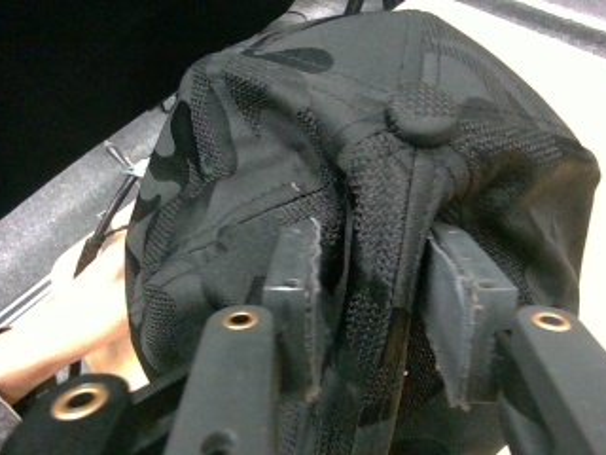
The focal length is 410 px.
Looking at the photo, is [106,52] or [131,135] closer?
[106,52]

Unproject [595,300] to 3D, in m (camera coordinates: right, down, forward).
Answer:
(0.229, 0.057, 0.303)

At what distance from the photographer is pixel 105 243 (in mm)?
355

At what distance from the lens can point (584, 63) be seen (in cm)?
42.4

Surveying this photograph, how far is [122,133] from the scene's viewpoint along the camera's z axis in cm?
154.4

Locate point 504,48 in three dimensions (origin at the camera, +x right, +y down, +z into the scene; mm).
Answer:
(238, -212, 467)

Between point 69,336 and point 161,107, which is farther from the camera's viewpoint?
point 161,107

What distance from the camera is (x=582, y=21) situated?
1.252m

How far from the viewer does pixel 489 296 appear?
7.1 centimetres

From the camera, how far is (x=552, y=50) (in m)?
0.445

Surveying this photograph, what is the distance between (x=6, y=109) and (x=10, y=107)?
0.035 feet

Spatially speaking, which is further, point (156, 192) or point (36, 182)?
point (36, 182)

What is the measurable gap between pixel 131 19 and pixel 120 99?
25.9 centimetres

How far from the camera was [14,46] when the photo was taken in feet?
3.671

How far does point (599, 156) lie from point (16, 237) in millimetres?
1630

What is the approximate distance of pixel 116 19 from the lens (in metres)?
1.226

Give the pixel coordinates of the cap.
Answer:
(351, 122)

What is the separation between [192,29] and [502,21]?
3.788ft
